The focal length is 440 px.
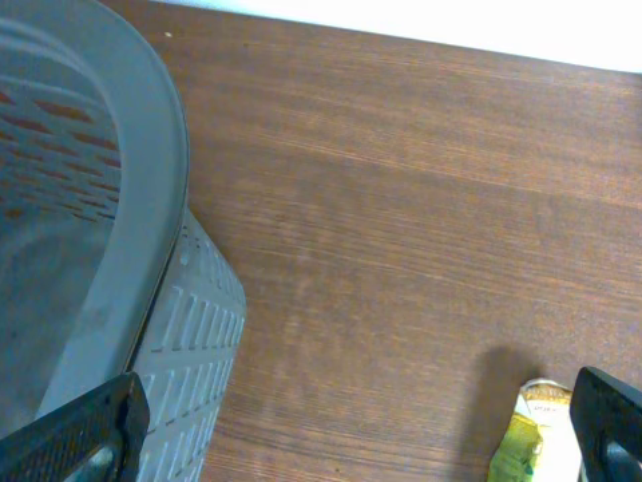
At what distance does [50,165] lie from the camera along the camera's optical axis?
30.0 cm

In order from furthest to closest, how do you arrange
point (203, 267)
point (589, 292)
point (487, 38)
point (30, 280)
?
1. point (487, 38)
2. point (30, 280)
3. point (589, 292)
4. point (203, 267)

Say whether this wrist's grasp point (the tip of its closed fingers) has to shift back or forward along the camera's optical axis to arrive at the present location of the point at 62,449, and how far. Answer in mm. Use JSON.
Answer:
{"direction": "back", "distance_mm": 20}

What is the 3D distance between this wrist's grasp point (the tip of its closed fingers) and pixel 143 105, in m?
0.11

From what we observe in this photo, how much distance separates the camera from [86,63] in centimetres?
15.0

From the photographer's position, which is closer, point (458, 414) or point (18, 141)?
point (18, 141)

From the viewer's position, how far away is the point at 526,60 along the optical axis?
43.7cm

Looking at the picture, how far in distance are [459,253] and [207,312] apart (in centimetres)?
23.6

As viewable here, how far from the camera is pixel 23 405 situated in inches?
14.77

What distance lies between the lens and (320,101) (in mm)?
448

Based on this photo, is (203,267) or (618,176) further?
(618,176)

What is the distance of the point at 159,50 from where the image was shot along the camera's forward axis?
19.12 inches

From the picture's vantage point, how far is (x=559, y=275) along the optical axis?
378 millimetres

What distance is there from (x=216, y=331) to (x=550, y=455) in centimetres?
26.2

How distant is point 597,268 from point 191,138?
0.41 metres

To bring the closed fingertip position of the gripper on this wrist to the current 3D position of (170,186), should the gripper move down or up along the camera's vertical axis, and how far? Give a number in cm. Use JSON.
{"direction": "up", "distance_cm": 5.0}

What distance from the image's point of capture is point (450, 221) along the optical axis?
1.318 feet

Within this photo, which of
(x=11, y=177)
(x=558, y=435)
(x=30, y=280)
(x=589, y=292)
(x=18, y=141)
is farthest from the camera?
(x=30, y=280)

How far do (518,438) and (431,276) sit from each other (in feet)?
0.49

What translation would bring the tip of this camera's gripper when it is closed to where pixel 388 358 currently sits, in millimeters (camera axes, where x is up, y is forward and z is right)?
(-68, 281, 51)

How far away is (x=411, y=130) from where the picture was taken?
1.410ft

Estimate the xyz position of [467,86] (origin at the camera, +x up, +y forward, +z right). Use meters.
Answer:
(0.160, 0.436, 0.152)

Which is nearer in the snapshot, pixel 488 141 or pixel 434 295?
pixel 434 295

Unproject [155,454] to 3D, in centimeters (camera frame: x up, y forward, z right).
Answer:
(-10.8, 22.7, -8.3)

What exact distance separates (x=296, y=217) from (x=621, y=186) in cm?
31.6

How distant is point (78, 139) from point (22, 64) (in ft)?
0.22

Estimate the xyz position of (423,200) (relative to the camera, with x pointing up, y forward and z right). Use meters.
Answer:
(0.039, 0.410, 0.099)
